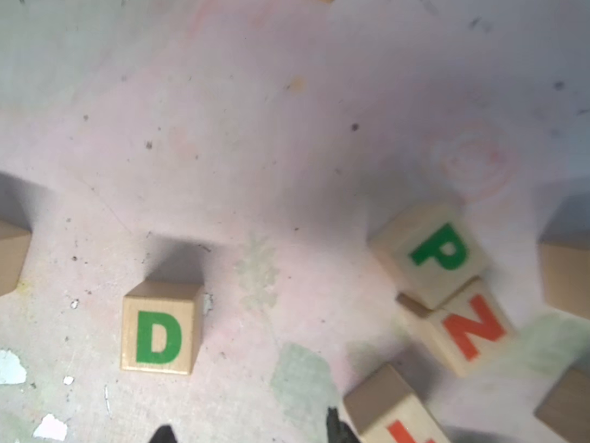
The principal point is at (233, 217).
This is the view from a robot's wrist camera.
Input: With axes x right, y down, z forward, give the vector in centimetres that goes from the camera to the green letter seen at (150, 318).
Output: (-3.7, 3.5, 14.9)
